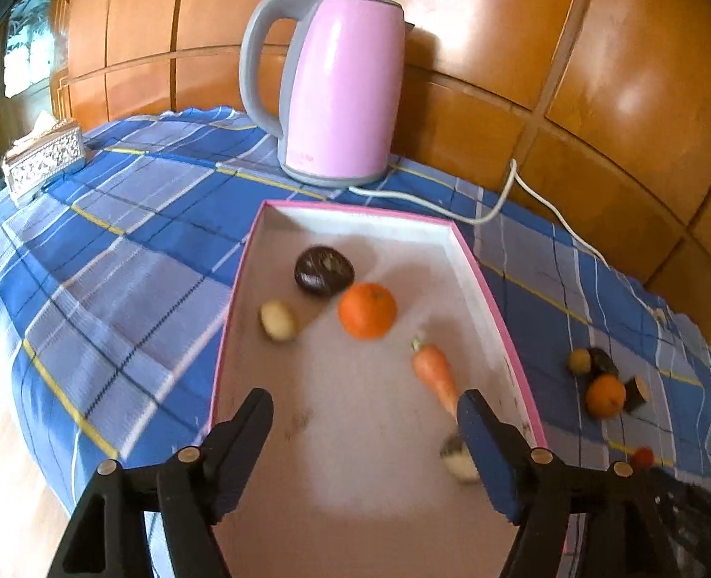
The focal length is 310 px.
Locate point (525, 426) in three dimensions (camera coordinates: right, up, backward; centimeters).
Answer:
(10.7, -8.6, -15.9)

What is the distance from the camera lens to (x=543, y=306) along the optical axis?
28.4 cm

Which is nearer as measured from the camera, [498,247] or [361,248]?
[361,248]

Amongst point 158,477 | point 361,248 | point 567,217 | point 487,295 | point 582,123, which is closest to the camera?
point 158,477

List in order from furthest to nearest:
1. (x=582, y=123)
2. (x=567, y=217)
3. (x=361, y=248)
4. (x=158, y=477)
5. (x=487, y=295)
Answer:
(x=567, y=217), (x=582, y=123), (x=361, y=248), (x=487, y=295), (x=158, y=477)

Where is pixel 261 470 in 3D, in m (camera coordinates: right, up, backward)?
(-0.051, -0.095, -0.137)

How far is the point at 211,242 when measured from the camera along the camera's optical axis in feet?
0.845

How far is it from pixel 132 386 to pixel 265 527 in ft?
0.389

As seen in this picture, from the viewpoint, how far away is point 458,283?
0.265 m

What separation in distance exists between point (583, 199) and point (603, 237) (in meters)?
0.085

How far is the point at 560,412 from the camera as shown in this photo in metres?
0.198

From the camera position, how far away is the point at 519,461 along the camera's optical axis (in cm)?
6.4

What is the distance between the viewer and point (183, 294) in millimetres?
211

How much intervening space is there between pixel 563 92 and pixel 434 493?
519 millimetres

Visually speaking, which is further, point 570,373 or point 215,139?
point 215,139

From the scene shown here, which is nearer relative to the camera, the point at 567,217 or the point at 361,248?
the point at 361,248

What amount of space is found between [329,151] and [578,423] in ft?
1.207

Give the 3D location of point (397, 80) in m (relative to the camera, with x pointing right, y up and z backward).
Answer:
(0.045, 0.239, -0.290)

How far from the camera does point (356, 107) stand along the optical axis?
0.945 ft

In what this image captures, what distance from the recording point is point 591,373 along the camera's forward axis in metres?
0.221

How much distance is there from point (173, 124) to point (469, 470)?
0.717m

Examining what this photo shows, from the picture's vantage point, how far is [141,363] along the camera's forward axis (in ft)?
0.533

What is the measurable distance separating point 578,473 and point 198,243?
301 millimetres
